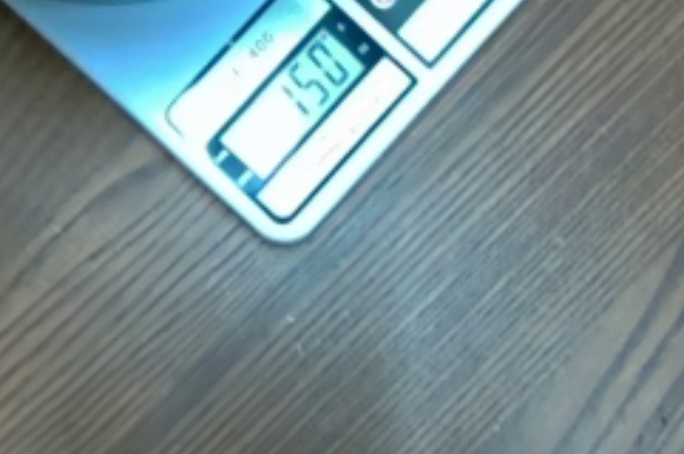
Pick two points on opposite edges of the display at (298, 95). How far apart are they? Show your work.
True size: about 5.2 cm
Edges: (241, 158), (344, 45)
Size in pixels = sqrt((344 - 241)^2 + (158 - 45)^2) = 153 px
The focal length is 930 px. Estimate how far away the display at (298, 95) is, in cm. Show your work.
Depth = focal length * true size / size in pixels = 930 * 5.2 / 153 = 31.6 cm
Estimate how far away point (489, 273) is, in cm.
32.3
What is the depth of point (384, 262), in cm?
32.4
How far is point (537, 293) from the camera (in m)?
0.323
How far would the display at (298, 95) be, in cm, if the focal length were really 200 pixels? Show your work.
Depth = focal length * true size / size in pixels = 200 * 5.2 / 153 = 6.8 cm
